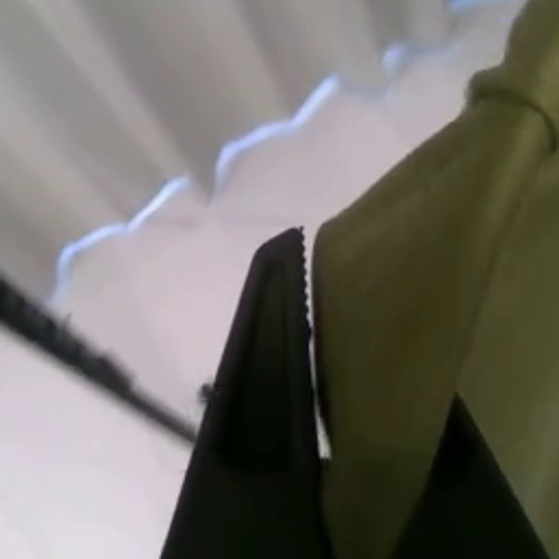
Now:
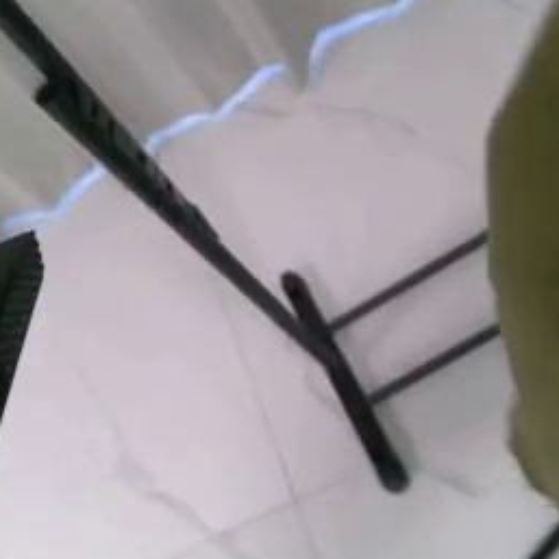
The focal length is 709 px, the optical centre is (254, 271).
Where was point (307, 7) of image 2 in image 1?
[210, 125]
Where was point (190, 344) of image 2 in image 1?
[112, 462]
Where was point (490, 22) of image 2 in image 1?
[380, 134]
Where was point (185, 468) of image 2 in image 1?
out of view
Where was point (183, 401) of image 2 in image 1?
[108, 522]
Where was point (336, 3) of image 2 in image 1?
[237, 119]
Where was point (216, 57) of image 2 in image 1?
[125, 174]
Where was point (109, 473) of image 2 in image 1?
out of view
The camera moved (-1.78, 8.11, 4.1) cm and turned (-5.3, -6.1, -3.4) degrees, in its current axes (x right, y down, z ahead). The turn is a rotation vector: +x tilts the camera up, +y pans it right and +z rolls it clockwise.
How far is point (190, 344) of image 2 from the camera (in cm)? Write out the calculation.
Same point in image 1: (112, 462)
Lens distortion: small
Corrected for the turn = (112, 462) rotated by (5.3, 6.1, 3.4) degrees = (182, 385)
Shift in y = 385 - 344 = 41 px
Pixels from centre = 385 - 271 = 114 px
Depth = (focal length · move down - pixels from centre · move ahead) / shift = (709 · 8.11 - 114 · 4.1) / 41 = (5749.99 - 467.4) / 41 = 5282.59 / 41 = 128.8 cm
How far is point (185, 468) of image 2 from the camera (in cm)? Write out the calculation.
Same point in image 1: out of view, so can't triangulate
Depth ≈ 117.0 cm
